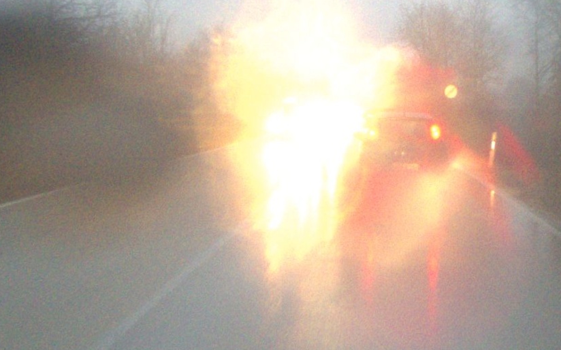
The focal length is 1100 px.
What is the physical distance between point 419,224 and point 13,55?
16442 millimetres

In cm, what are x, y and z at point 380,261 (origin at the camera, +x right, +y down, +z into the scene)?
(174, 143, 1918)

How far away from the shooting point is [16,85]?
3180cm

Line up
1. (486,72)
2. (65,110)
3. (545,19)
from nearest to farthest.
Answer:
1. (65,110)
2. (545,19)
3. (486,72)

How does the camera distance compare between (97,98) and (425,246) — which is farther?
(97,98)

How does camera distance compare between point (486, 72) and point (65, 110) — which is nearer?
point (65, 110)

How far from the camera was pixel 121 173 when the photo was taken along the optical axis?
80.6 ft

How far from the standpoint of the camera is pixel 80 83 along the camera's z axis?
38.6 metres

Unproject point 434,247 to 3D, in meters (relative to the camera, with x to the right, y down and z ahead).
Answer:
(2.68, 1.21, 19.04)

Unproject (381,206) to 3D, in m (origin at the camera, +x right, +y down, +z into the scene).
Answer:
(1.76, 0.54, 19.14)

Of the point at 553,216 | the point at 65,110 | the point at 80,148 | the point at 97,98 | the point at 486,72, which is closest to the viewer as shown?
the point at 553,216

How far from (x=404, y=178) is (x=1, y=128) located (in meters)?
13.5

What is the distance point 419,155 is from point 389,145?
0.55m

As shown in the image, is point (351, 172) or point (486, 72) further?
point (486, 72)

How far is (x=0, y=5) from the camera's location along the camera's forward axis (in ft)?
100

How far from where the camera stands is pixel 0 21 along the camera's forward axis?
30794mm

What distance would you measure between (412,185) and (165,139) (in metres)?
11.7

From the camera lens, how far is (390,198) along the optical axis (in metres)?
19.0

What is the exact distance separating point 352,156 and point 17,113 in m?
14.9

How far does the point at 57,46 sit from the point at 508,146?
15.8m

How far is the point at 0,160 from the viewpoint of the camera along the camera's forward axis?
2576cm

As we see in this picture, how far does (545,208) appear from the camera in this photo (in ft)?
58.6

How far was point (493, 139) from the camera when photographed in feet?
94.2
